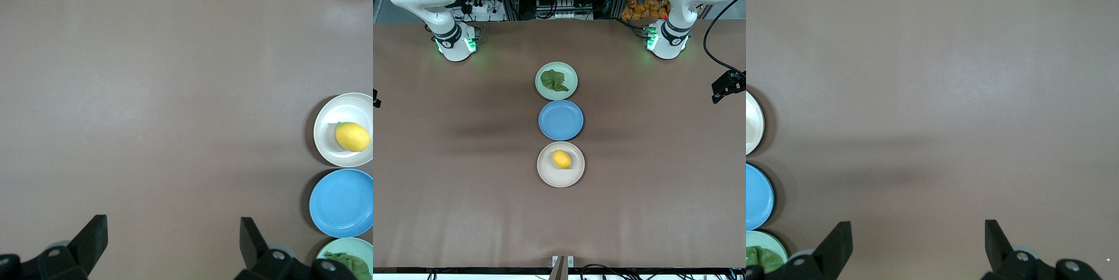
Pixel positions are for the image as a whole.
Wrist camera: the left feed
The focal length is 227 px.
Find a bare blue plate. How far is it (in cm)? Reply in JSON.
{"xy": [343, 203], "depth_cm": 62.5}
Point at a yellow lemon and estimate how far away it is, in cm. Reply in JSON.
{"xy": [351, 136], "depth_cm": 55.6}
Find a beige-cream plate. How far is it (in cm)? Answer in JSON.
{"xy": [344, 108], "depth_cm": 60.5}
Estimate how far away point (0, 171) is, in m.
0.629
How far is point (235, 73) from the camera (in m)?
0.605
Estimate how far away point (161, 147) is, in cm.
62.3
